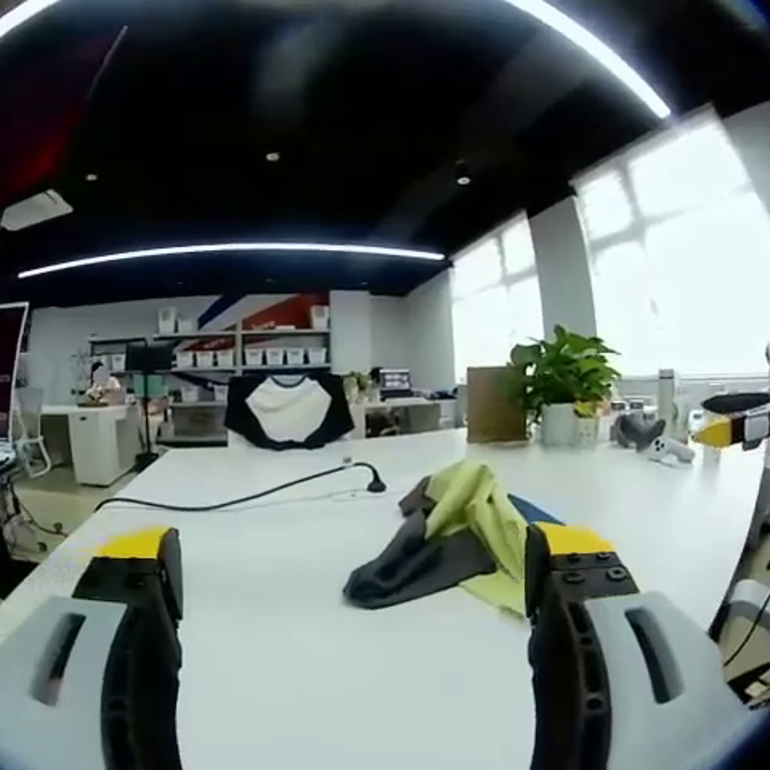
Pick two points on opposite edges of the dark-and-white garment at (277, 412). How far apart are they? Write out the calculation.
Physical span ~ 46.0 cm
Edge pixels: (226, 414), (348, 410)
Apparent span = sqrt((348 - 226)**2 + (414 - 410)**2) = 122 px
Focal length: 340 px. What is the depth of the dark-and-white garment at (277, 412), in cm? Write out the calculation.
Depth = focal length * physical span / apparent span = 340 * 46.0 / 122 = 128.2 cm
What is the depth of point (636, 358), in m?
1.878
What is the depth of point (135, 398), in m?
3.591
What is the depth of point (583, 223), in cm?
220.1
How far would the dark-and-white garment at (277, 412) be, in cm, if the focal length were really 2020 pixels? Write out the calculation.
Depth = focal length * physical span / apparent span = 2020 * 46.0 / 122 = 761.6 cm
